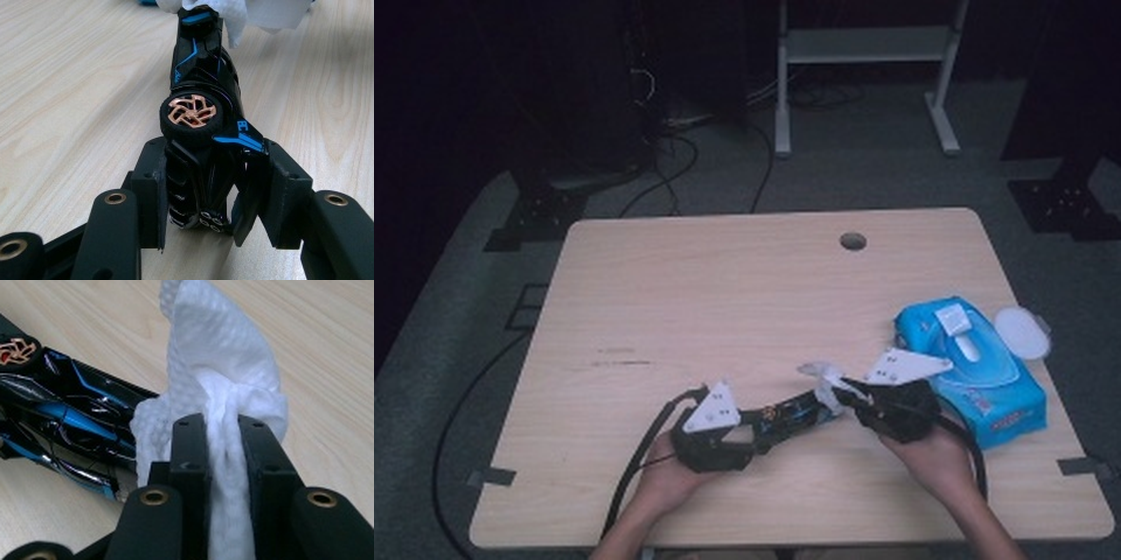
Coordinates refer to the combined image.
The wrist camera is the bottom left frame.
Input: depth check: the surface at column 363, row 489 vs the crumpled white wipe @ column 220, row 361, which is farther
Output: surface at column 363, row 489
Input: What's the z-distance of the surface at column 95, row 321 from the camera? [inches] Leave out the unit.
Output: 10.1
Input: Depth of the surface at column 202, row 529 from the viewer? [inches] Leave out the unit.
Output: 2.9
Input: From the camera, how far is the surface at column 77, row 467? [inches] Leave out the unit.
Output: 5.9
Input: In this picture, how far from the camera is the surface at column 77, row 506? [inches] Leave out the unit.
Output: 6.7
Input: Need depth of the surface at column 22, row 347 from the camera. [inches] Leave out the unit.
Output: 5.8
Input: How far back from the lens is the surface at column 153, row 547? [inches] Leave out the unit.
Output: 2.1
